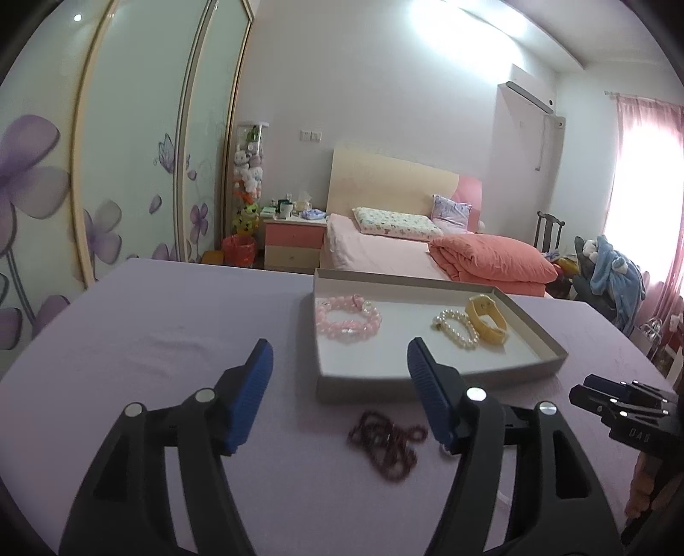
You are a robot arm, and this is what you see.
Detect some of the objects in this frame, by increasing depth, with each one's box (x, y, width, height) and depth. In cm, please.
1. dark red beaded bracelet: [348, 411, 80, 71], 17.0 cm
2. shallow white box: [313, 269, 254, 134], 25.0 cm
3. pink bead bracelet: [315, 295, 67, 46], 29.4 cm
4. white pearl bracelet: [432, 310, 47, 39], 33.2 cm
5. yellow wristwatch: [466, 294, 41, 51], 35.6 cm
6. pink folded quilt: [429, 234, 128, 62], 116.1 cm
7. red plastic bucket: [222, 234, 35, 33], 175.9 cm
8. pink nightstand: [262, 217, 65, 57], 192.4 cm
9. dark wooden chair: [534, 211, 32, 41], 199.8 cm

